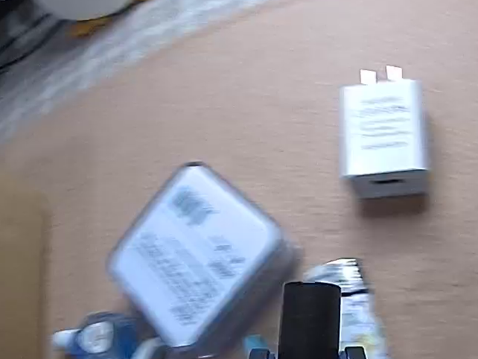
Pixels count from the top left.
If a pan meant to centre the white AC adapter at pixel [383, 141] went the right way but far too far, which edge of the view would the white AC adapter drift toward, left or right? left
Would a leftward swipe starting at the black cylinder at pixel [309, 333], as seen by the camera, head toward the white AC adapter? no
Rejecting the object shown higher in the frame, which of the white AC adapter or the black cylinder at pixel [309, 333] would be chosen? the black cylinder
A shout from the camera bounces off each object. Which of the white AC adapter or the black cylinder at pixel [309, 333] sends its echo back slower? the white AC adapter
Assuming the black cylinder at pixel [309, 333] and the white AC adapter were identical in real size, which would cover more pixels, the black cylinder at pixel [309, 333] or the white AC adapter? the black cylinder
